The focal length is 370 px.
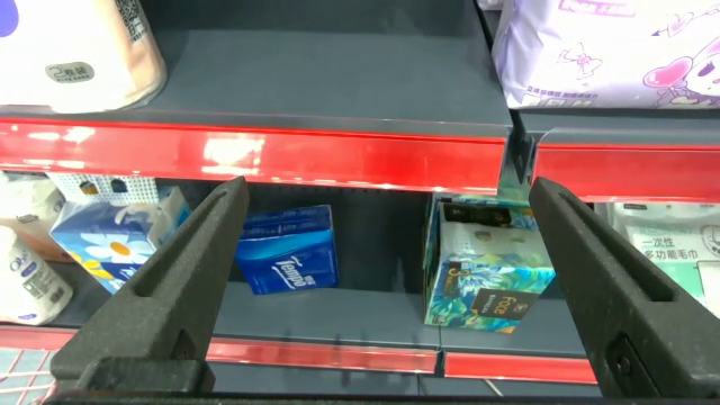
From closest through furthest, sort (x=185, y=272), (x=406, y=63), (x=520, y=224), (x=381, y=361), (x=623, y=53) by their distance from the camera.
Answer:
(x=185, y=272), (x=623, y=53), (x=406, y=63), (x=520, y=224), (x=381, y=361)

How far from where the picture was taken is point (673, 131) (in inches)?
9.59

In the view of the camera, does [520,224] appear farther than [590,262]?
Yes

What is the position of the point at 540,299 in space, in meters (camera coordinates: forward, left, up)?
(0.615, -0.307, -0.164)

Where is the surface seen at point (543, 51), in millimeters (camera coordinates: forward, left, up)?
(230, -117, 96)

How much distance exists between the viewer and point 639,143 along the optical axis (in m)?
0.244

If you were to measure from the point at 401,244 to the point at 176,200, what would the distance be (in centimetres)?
38.7

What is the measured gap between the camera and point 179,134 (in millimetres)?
262

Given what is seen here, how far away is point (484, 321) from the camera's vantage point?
0.556 m

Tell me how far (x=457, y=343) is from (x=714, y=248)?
420mm

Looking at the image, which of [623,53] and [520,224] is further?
[520,224]

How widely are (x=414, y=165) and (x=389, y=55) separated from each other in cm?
11.6

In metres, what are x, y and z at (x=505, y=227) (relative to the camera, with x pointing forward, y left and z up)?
(0.460, -0.185, -0.032)

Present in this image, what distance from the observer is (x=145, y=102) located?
0.271 meters

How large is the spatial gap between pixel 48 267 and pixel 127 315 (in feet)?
2.276

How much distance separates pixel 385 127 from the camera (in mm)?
258

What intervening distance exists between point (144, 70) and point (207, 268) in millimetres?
235

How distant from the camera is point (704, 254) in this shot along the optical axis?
55.2cm

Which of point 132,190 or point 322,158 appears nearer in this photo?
point 322,158

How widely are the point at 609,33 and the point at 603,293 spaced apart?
0.646 feet

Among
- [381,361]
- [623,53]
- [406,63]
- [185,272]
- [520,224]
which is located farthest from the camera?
[381,361]

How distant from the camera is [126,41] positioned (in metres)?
0.242

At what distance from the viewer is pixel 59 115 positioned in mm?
263
